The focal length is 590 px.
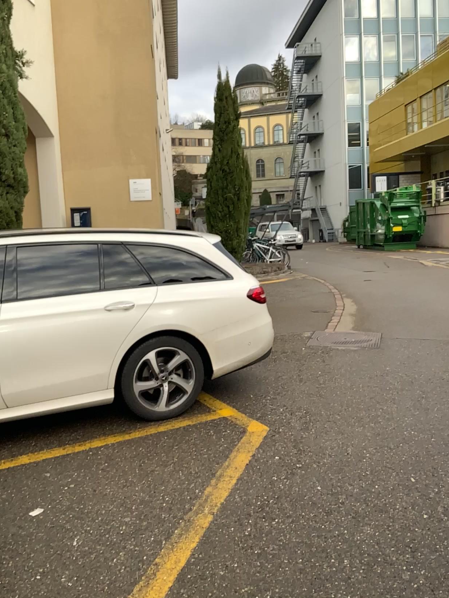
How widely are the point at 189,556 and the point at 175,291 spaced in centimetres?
234

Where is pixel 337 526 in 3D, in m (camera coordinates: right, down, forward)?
(0.56, 1.13, 2.95)

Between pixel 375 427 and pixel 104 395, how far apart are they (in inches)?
77.2

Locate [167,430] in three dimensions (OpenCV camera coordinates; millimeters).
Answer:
(-411, 946, 4264)

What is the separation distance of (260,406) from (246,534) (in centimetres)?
182

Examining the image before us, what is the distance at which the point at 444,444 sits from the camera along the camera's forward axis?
389 centimetres

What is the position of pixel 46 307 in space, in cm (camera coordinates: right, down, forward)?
(-125, 6, 414)

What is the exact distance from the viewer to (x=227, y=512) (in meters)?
3.12

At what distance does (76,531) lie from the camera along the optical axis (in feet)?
9.81

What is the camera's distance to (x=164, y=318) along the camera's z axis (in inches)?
175

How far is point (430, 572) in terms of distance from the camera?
2.57m

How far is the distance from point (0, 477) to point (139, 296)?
159 cm

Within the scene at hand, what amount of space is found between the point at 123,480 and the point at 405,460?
1729 millimetres

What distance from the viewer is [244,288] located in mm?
4925

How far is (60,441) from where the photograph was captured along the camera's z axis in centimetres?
415

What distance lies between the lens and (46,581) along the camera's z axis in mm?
2603

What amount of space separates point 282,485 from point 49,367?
1806 mm

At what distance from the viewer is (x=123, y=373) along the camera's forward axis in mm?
4427
